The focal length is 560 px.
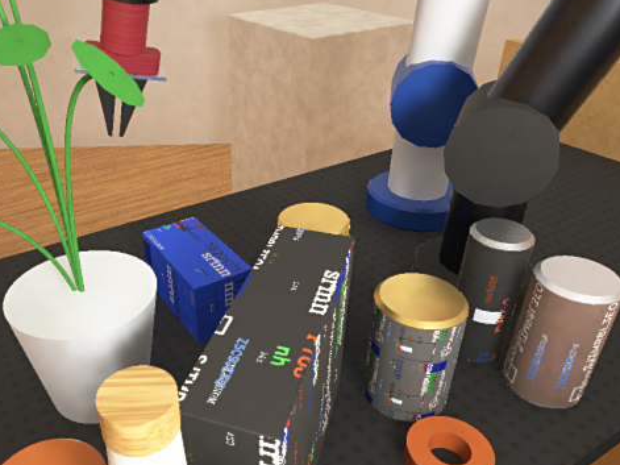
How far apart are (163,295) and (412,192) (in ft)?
1.200

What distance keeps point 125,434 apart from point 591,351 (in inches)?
16.44

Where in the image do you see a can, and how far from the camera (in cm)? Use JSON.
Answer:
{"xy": [561, 329], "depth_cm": 48.0}

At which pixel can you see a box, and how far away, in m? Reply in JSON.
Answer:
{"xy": [269, 393], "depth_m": 0.299}

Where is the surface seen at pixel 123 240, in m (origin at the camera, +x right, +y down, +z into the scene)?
(-0.250, 0.011, 0.731)

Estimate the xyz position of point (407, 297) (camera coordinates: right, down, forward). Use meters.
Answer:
(0.077, 0.053, 0.469)

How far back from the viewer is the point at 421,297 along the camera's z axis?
471 millimetres

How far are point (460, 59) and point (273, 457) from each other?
0.559 metres

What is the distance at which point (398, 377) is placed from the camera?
0.471 metres

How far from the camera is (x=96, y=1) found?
8.115 ft

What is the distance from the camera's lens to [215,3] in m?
2.552

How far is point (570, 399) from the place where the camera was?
51.6 cm

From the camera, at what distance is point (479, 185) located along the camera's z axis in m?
0.565

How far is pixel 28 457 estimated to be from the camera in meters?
0.273

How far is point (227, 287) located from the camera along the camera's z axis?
1.824 feet
